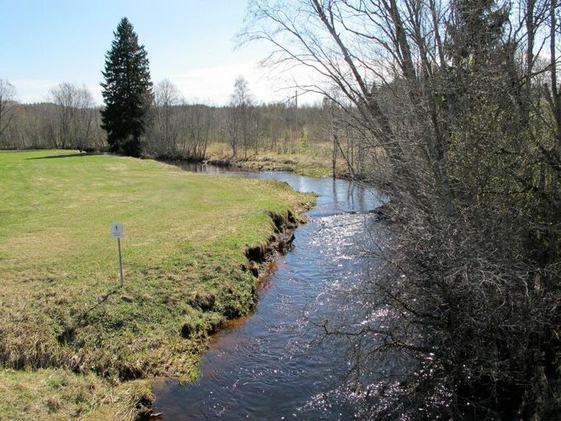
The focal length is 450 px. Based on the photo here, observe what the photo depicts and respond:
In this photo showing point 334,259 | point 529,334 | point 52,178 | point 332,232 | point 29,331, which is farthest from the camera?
point 52,178

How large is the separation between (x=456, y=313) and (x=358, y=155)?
470 cm

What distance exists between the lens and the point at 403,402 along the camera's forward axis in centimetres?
611

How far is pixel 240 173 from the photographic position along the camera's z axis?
39.9 m

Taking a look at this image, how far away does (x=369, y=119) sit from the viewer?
8344 mm

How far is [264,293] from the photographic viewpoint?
11.1 meters

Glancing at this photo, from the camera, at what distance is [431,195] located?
6.06 meters

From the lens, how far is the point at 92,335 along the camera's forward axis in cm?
775

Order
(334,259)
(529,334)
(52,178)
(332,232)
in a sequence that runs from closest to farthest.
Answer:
1. (529,334)
2. (334,259)
3. (332,232)
4. (52,178)

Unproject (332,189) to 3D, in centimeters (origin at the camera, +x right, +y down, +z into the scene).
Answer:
(340, -135, 2933)

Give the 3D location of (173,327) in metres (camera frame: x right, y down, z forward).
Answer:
(-2.03, 2.21, 8.47)

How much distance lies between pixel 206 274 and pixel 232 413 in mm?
4466

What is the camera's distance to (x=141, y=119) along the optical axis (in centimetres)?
4575

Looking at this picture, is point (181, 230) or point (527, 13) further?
point (181, 230)

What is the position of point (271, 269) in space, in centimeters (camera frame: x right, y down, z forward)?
(-25, 168, 1284)

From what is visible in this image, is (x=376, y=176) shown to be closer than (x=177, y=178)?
Yes

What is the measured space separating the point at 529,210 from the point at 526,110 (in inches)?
51.1

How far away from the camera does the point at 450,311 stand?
5602 mm

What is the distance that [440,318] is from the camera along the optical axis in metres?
5.82

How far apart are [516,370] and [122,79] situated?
46115mm

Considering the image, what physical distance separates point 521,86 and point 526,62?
0.47 m

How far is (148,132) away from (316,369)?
4726 cm
